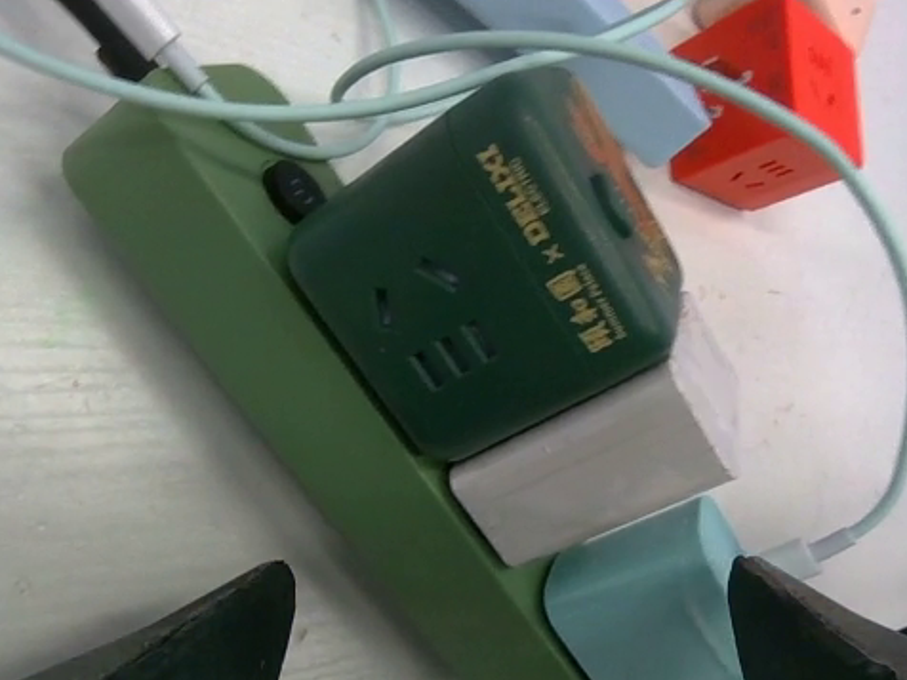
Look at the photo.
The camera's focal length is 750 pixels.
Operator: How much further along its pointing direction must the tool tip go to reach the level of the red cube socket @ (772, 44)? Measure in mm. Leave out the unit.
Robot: 220
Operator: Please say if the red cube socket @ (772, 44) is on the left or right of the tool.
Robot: right
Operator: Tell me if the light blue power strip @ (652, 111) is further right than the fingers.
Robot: Yes
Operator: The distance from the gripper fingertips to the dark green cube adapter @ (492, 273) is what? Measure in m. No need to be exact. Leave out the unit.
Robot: 0.06
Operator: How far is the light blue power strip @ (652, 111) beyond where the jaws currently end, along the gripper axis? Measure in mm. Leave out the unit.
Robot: 177
